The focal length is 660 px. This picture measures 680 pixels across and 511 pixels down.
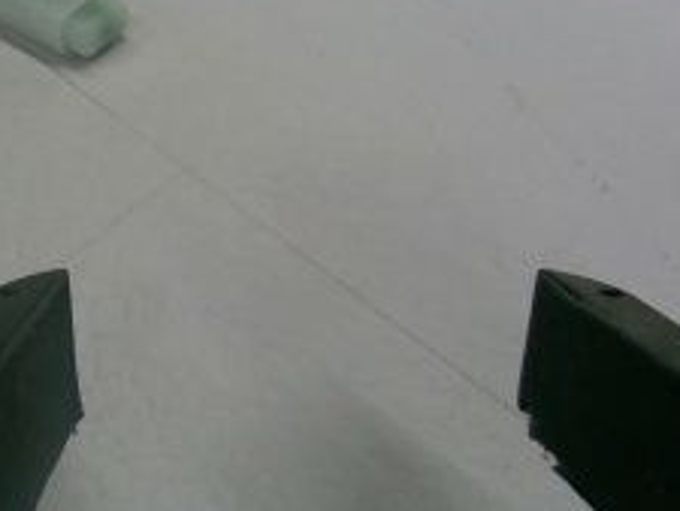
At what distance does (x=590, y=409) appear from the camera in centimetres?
8.9

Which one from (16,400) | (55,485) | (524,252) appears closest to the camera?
(16,400)

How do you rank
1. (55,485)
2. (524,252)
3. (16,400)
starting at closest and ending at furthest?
(16,400) < (55,485) < (524,252)

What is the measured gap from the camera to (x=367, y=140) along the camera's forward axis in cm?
18.3

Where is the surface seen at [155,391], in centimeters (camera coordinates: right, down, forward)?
(-3.9, 2.8, 13.3)

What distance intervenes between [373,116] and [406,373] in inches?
3.08

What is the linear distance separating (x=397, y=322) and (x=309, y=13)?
0.372ft

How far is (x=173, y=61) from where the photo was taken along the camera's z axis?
192mm

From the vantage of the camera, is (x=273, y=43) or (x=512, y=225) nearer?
(x=512, y=225)

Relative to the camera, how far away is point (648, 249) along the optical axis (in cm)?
17.3

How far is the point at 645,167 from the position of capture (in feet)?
0.62

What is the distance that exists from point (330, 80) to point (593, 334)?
128 millimetres

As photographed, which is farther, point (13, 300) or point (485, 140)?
point (485, 140)

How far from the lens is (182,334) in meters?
0.14

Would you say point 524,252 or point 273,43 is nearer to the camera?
point 524,252

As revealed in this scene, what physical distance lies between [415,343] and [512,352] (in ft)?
0.07

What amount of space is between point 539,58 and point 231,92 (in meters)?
0.10

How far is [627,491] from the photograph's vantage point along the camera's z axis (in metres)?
0.08

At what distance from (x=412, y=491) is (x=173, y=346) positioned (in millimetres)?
57

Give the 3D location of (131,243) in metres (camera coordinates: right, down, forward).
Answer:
(-0.050, -0.003, 0.153)

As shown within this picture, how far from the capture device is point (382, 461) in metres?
0.13

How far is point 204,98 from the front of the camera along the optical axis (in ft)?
0.60

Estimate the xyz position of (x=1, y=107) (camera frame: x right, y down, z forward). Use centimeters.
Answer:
(-9.5, -4.2, 17.3)
